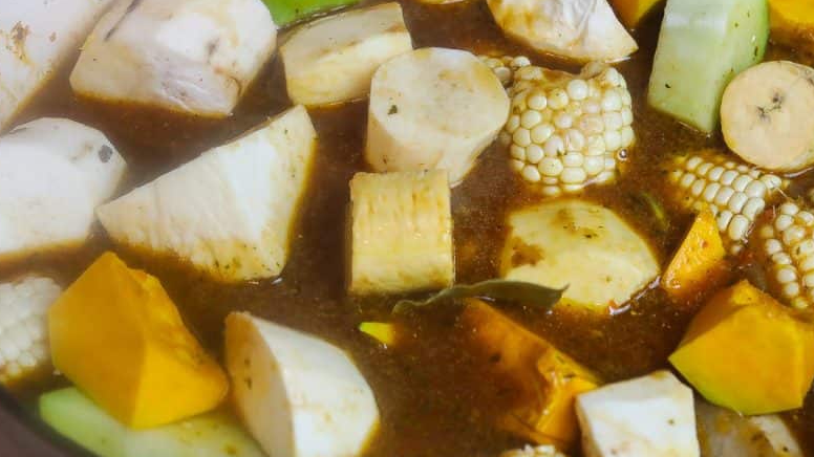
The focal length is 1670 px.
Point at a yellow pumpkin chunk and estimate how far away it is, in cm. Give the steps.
Pixel: (131, 348)
Edges: (69, 288), (200, 412)
Span in the image = sqrt((200 - 69)**2 + (412 - 288)**2) = 180 px
Physical span ~ 5.1 cm
Depth = focal length * physical span / span in the image = 1670 * 5.1 / 180 = 47.3 cm
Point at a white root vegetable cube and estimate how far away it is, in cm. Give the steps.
Pixel: (223, 202)
Edges: (119, 243), (312, 161)
Span in the image = sqrt((312 - 119)**2 + (243 - 161)**2) = 210 px
Physical span ~ 6.5 cm
Depth = focal length * physical span / span in the image = 1670 * 6.5 / 210 = 51.7 cm
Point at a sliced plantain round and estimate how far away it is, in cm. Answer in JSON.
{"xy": [784, 116], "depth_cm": 55.4}
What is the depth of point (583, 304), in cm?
51.4
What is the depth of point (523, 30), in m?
0.598
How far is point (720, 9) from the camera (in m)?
0.564
